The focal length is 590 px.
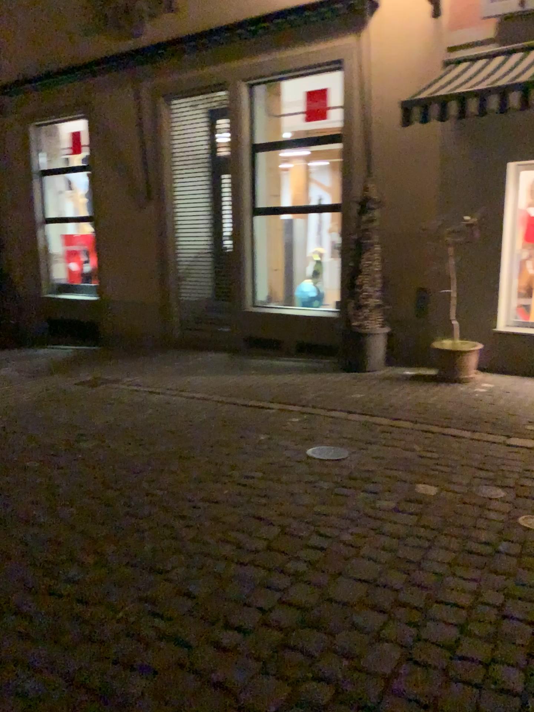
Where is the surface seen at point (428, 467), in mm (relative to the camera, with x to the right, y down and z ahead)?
(1074, 787, 3879)

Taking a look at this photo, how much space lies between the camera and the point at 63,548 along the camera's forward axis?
278 centimetres

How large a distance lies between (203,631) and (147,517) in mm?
1056

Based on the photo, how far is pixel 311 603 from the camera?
232 centimetres

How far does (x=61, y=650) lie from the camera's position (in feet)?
6.69

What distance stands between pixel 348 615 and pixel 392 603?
0.67ft

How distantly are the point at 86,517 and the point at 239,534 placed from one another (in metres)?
0.84

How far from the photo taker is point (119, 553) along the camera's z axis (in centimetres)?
271

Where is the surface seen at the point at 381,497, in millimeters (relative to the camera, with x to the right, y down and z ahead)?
(662, 860, 3373)

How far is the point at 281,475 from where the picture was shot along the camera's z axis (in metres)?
3.72

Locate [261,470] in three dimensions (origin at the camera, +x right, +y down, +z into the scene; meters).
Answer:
(-0.03, 0.79, 3.82)

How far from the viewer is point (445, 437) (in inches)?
177

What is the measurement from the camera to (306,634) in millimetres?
2129

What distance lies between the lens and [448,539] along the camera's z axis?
2.89 meters

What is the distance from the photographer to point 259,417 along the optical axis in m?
4.91

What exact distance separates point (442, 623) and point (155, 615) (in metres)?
1.08
